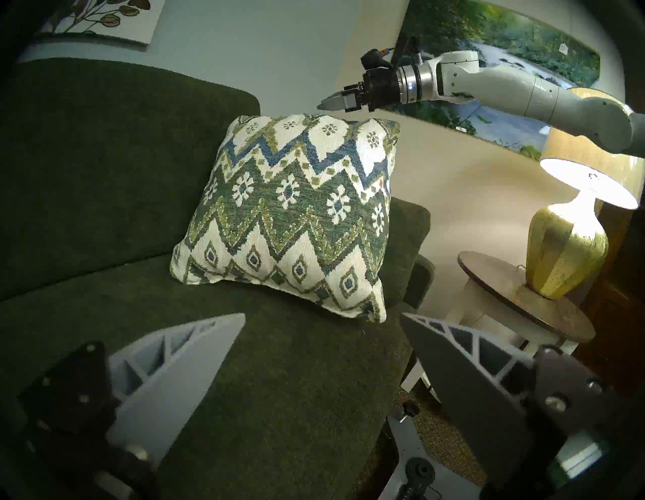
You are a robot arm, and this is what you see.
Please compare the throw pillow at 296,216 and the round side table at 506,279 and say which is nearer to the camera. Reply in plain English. The throw pillow, it seems.
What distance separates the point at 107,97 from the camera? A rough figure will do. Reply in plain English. Depth: 374 mm.
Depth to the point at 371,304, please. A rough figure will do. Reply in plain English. It's roughly 410 mm from the lens.
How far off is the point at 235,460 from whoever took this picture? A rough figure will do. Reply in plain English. It's 225 mm away.
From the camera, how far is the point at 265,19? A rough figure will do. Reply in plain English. Somewhere near 920 mm.
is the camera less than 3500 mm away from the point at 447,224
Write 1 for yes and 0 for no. 1
